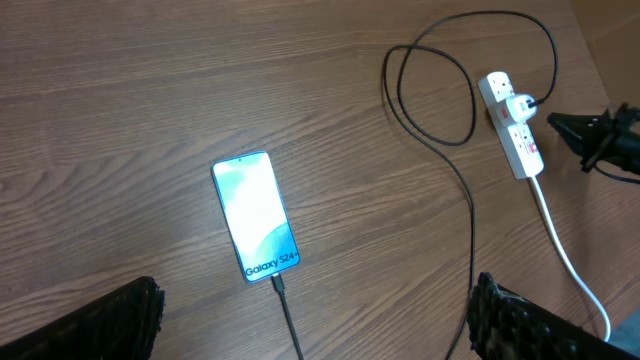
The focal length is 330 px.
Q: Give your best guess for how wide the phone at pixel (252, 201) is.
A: 3.0 in
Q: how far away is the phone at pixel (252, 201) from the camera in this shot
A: It's 16.5 in away.
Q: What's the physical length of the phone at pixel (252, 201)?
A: I'd say 6.2 in.
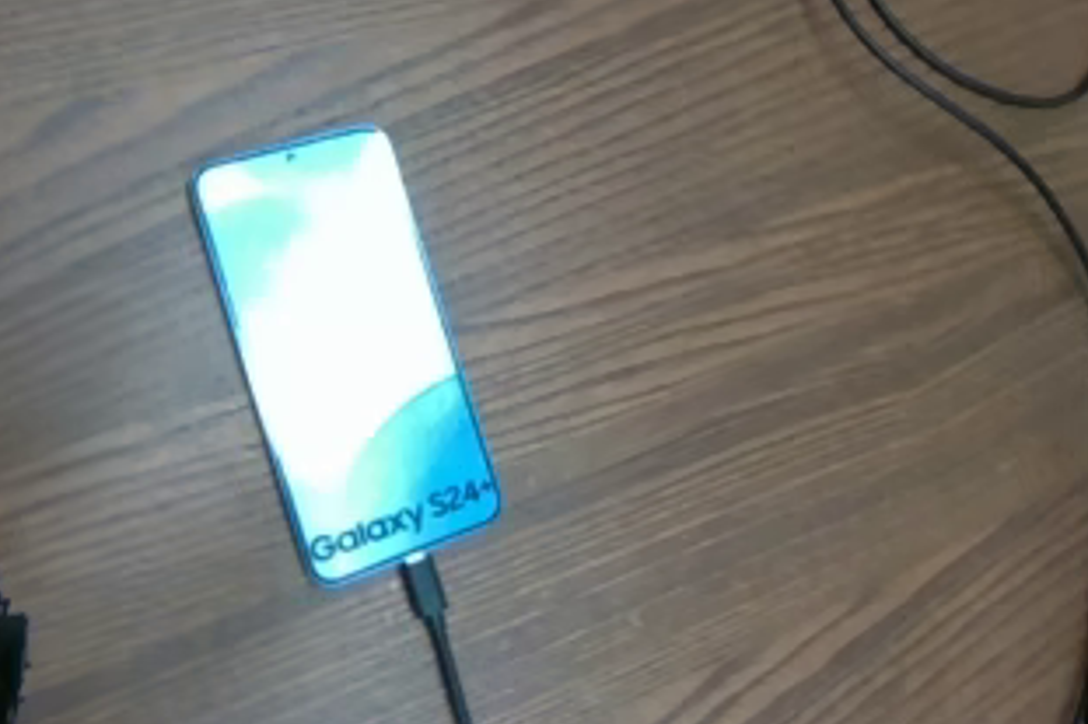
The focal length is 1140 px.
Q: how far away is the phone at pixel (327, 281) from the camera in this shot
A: It's 16.5 in away.
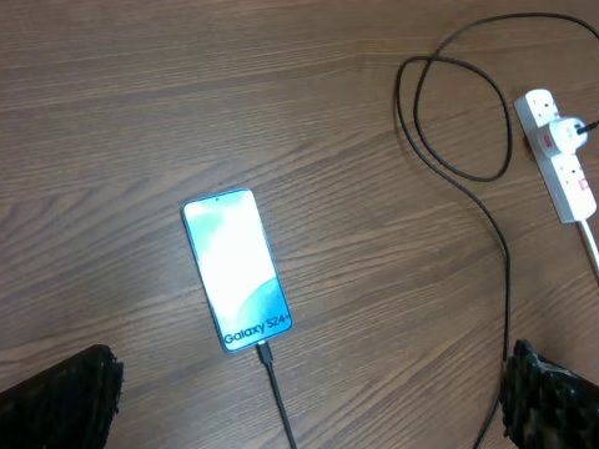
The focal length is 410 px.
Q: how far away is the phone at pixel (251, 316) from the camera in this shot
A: It's 16.3 in away.
